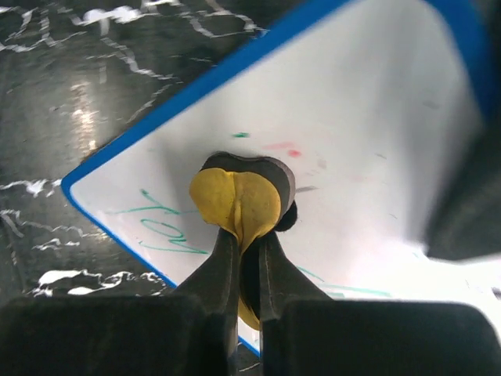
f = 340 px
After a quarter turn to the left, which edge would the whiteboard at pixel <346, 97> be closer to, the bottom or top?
top

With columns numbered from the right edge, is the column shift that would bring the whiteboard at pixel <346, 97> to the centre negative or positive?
positive

